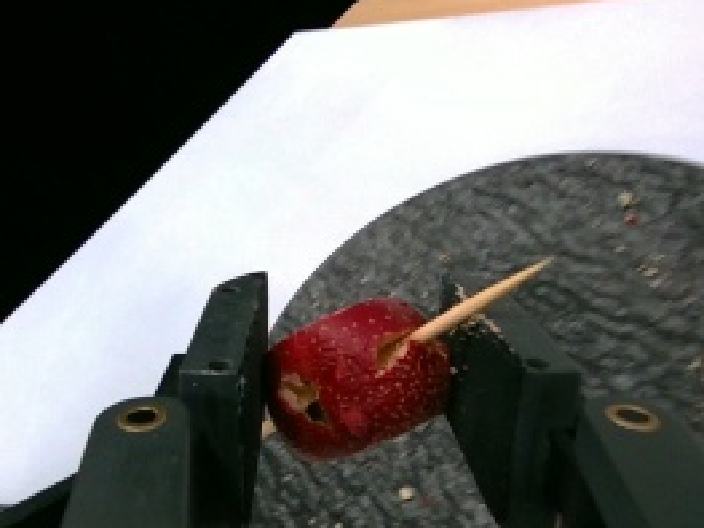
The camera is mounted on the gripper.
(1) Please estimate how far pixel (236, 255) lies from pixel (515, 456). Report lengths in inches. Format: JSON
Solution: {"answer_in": 12.1}
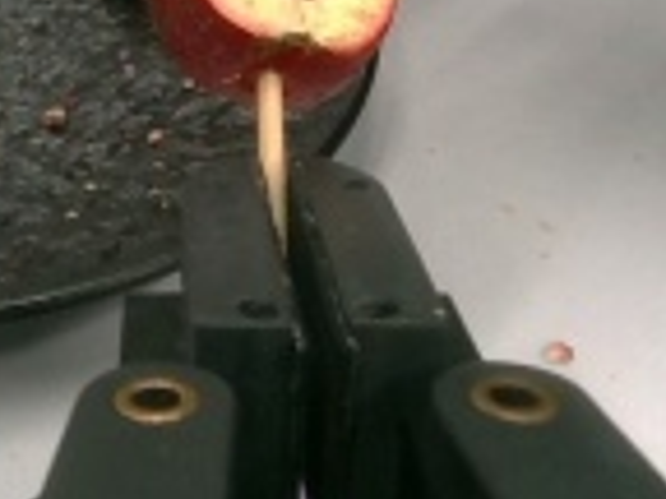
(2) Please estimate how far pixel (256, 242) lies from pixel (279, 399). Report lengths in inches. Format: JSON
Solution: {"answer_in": 0.7}
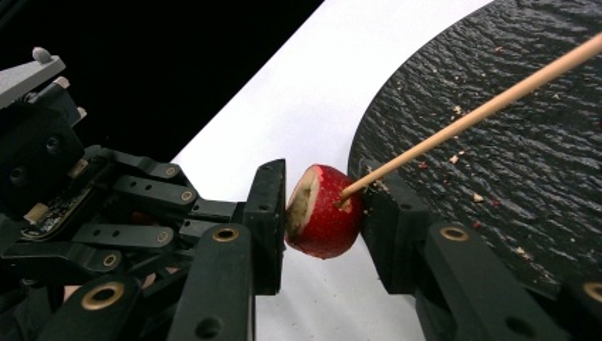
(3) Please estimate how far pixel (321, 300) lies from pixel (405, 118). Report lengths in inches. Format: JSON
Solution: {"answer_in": 4.8}
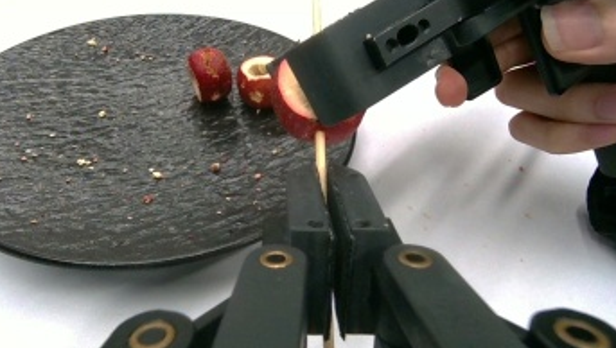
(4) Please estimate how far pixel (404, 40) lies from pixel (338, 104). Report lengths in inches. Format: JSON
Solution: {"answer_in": 0.9}
